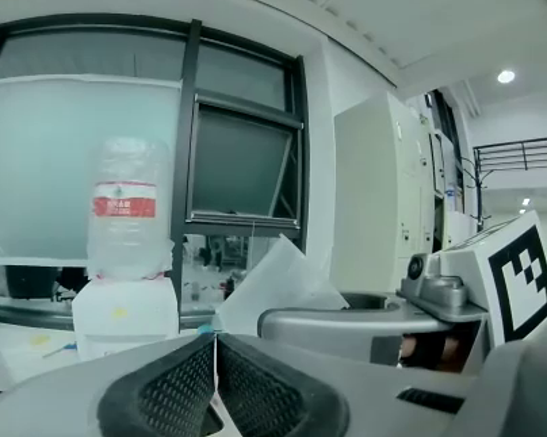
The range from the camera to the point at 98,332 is 368 millimetres.
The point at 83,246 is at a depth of 826 millimetres.
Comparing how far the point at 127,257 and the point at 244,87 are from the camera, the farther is the point at 244,87.
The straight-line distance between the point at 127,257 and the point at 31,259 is 950 millimetres.
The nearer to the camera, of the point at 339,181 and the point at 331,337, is the point at 331,337.
